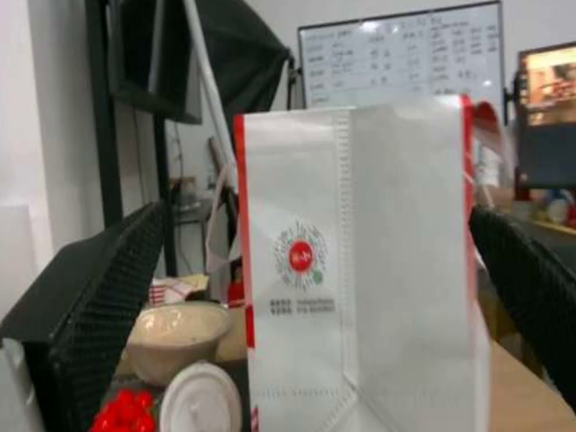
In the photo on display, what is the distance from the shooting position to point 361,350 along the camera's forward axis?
31.5 centimetres

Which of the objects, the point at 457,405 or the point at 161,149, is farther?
the point at 161,149

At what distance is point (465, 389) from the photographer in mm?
297

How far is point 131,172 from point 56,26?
345 millimetres

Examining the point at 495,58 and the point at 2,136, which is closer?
the point at 2,136

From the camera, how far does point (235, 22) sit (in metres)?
1.301

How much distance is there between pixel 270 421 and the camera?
0.329 metres

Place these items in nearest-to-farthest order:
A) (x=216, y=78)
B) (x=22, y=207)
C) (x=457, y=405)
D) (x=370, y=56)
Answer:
(x=457, y=405), (x=22, y=207), (x=216, y=78), (x=370, y=56)

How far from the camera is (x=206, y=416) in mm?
388

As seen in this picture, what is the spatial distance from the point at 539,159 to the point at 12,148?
1470 mm

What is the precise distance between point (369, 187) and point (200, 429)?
0.830ft

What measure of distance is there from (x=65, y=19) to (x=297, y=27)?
73.47 inches

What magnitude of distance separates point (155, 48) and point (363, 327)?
34.42 inches

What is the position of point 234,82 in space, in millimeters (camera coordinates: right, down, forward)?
(-195, -360, 1315)

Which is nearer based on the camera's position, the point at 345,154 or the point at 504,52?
the point at 345,154

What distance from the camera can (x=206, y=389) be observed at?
0.396 metres

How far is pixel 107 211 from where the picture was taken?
93.3cm

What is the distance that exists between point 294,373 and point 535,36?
305.6 cm

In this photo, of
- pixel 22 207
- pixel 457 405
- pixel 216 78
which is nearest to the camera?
pixel 457 405

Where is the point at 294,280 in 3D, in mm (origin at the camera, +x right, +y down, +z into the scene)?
(5, 41, 316)

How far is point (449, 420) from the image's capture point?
30.3 centimetres

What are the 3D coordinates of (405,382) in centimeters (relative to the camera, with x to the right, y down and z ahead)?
(9.6, 10.2, 30.8)

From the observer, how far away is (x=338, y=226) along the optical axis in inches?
12.17
